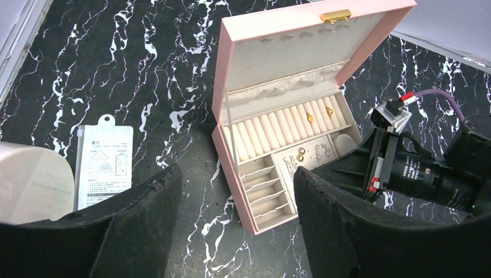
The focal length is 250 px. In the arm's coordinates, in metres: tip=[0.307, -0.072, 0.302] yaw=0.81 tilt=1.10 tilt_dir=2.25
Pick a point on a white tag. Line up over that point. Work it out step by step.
White tag: pixel (105, 156)
Going straight down, the gripper lands at: (198, 185)
Error right in the image ≈ -0.150 m
Error up in the image ≈ 0.045 m
Image right, in the arm's axes = (cos(yaw), sin(yaw)) = (cos(0.81), sin(0.81)) = (0.689, 0.724)
Image up, in the arm's axes = (-sin(yaw), cos(yaw)) = (-0.724, 0.689)
Move = error right × image right + error up × image up = -0.150 × (0.689, 0.724) + 0.045 × (-0.724, 0.689) = (-0.136, -0.078) m
Goal = tip + move = (0.307, -0.072) + (-0.136, -0.078) = (0.171, -0.150) m
Length of the move = √((-0.136)² + (-0.078)²) = 0.157 m
Lined up before moving (within 0.02 m)? 0.157 ≥ 0.02, so no
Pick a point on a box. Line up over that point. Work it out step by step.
Box: pixel (293, 49)
Going straight down, the gripper lands at: (198, 185)
Error right in the image ≈ 0.095 m
Error up in the image ≈ 0.158 m
Image right, in the arm's axes = (cos(yaw), sin(yaw)) = (cos(0.81), sin(0.81)) = (0.689, 0.724)
Image up, in the arm's axes = (-sin(yaw), cos(yaw)) = (-0.724, 0.689)
Move = error right × image right + error up × image up = 0.095 × (0.689, 0.724) + 0.158 × (-0.724, 0.689) = (-0.049, 0.178) m
Goal = tip + move = (0.307, -0.072) + (-0.049, 0.178) = (0.258, 0.106) m
Length of the move = √((-0.049)² + 0.178²) = 0.185 m
Lined up before moving (within 0.02 m)? 0.185 ≥ 0.02, so no
